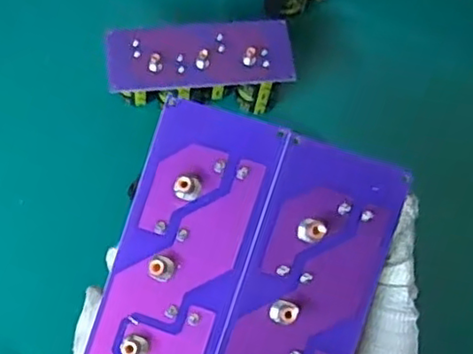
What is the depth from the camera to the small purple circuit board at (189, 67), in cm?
50.0
